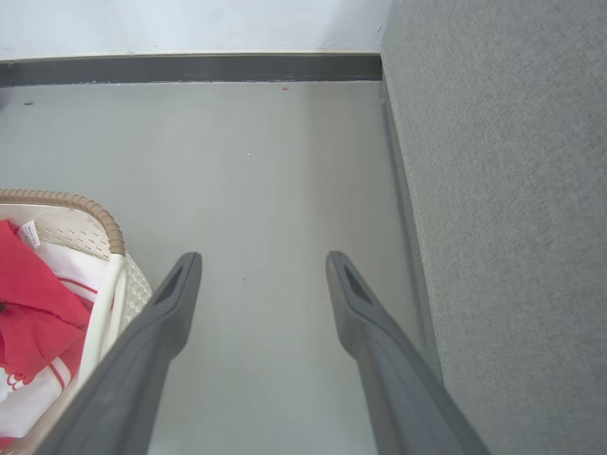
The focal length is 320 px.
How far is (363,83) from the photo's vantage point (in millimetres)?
540

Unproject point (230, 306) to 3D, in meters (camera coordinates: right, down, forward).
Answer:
(-0.087, 0.093, 0.361)

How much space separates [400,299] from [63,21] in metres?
0.622

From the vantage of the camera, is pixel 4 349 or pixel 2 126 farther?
pixel 2 126

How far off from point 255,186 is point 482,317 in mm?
328

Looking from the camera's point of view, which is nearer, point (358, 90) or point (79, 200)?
point (79, 200)

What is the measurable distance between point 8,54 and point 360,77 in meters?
0.590

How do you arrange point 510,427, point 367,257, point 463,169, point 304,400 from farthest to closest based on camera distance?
1. point 367,257
2. point 304,400
3. point 463,169
4. point 510,427

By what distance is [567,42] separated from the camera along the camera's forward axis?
0.155 meters

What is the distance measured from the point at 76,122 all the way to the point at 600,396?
0.653 metres

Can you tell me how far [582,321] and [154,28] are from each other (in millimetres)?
583

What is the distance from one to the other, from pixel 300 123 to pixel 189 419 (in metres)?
0.427

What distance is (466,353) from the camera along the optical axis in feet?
0.639

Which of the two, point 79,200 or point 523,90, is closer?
point 523,90

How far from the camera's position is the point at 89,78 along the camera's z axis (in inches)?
20.66

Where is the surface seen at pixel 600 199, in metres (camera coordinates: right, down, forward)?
(0.117, -0.011, 0.130)

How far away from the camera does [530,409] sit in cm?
14.3

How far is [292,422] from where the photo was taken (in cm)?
30.6

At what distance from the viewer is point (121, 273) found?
8.93 inches

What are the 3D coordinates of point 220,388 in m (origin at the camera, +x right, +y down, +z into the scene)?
(-0.089, 0.173, 0.318)

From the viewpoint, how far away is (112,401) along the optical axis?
0.055m

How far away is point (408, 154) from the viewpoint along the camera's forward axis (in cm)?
31.3

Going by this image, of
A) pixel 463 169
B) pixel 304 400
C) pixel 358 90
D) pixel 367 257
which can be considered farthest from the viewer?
pixel 358 90
